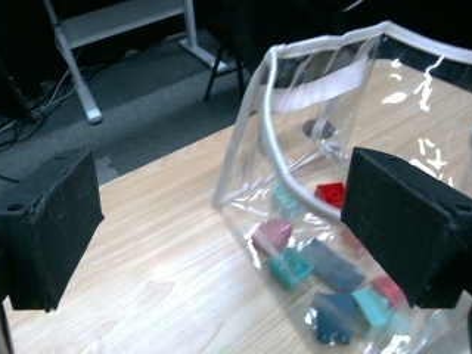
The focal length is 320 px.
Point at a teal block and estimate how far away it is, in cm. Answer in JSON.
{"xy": [289, 267], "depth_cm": 31.6}
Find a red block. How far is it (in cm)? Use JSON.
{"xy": [329, 192], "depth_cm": 36.9}
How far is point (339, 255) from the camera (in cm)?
33.8
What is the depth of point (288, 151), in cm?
44.2
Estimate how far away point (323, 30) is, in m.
1.186
